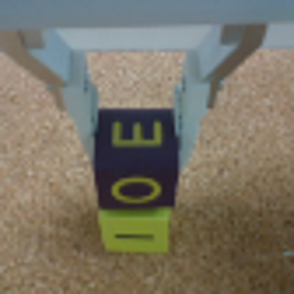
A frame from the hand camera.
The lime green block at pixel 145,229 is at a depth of 182 mm.
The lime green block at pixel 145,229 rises 33 mm from the work surface.
